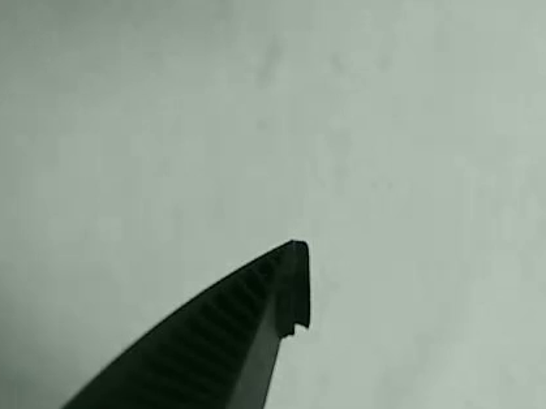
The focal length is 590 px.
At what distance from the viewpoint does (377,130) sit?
25.1 cm

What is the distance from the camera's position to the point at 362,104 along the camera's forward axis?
250 millimetres

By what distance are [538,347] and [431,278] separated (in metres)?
0.061

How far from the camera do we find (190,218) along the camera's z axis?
0.251 meters

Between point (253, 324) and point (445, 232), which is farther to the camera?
point (445, 232)

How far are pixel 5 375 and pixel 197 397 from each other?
0.193 m

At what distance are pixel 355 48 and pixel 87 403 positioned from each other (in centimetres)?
19.5

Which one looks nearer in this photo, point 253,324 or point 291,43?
point 253,324

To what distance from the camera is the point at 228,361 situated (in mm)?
97

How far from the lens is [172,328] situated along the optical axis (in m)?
0.104

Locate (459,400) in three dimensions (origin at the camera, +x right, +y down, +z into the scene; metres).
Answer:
(0.084, 0.088, 0.262)

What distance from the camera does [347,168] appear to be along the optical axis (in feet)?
0.826

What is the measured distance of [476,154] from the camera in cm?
25.4

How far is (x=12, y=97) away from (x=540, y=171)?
0.225 metres

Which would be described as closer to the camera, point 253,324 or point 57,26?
point 253,324

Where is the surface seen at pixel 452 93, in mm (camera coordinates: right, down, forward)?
(79, -49, 251)

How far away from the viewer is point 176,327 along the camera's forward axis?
0.342 feet

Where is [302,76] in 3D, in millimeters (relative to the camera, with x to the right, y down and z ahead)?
(13, -55, 248)

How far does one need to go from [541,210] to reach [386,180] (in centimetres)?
7.4

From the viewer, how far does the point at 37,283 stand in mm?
250

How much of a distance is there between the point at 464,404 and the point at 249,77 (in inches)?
6.83
